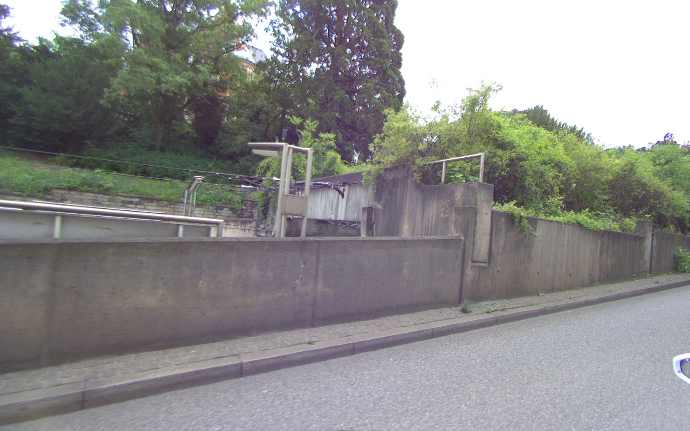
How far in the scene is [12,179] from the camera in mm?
17806

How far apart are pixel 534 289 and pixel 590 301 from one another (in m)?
1.12

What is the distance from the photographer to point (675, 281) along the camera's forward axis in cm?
886

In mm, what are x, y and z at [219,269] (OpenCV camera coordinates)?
(-1353, 520, 3729)

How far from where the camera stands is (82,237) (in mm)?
3169

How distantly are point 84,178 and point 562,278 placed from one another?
22281 mm

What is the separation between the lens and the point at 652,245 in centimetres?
927

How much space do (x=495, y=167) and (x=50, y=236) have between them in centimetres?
788

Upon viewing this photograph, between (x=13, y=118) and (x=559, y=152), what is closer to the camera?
(x=559, y=152)

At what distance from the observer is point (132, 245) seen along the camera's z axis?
130 inches

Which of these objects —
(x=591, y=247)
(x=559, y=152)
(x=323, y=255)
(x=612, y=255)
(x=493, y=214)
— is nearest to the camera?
(x=323, y=255)

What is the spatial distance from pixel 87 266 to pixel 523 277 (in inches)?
253

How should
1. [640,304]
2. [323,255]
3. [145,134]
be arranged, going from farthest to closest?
[145,134], [640,304], [323,255]

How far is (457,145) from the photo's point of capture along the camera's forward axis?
7117mm

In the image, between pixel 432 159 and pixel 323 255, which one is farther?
pixel 432 159

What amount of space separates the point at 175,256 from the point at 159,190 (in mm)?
20304

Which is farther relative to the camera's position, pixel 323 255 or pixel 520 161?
pixel 520 161

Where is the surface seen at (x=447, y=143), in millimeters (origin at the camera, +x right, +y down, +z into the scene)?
(2032, -1465, 7203)

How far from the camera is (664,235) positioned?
9.58m

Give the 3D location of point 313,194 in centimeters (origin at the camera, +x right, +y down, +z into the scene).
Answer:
(-107, -71, 1099)

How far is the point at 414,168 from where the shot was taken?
272 inches

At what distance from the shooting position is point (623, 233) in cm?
833

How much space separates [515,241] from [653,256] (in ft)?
19.5
